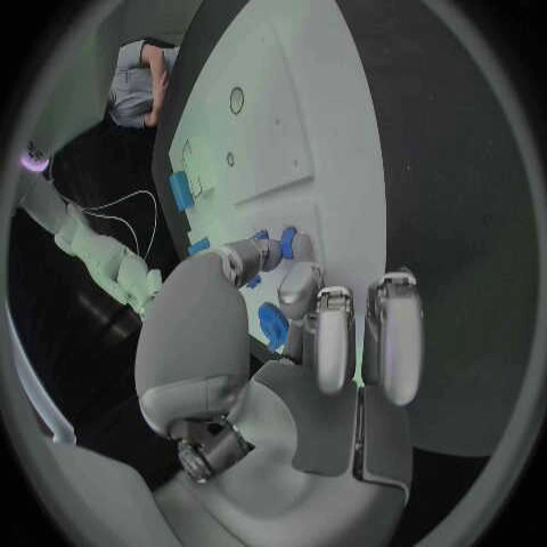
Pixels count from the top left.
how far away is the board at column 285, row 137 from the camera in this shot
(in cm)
It's 10.2 cm away.
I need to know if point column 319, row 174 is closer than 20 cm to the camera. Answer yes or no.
yes
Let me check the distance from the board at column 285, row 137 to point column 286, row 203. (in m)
About 0.047 m.
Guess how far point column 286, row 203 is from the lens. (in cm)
Maybe 13.5 cm.
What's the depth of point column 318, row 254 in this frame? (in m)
It's roughly 0.131 m from the lens.
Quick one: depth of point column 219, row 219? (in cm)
Its depth is about 22.3 cm.
